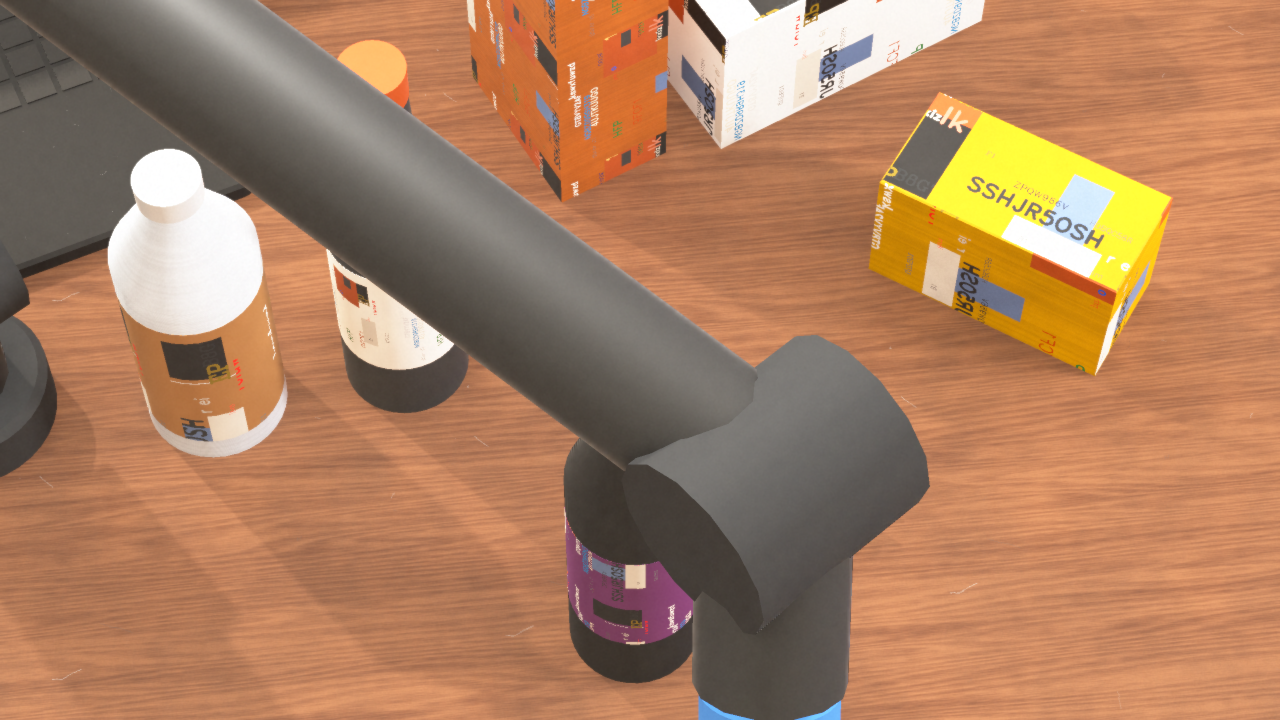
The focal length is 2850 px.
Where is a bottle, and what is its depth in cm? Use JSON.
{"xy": [197, 310], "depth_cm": 125.4}
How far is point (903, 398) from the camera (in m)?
1.38
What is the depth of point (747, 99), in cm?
143.3
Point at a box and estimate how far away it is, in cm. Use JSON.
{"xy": [1017, 232], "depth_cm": 133.9}
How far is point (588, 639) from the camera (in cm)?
127.9
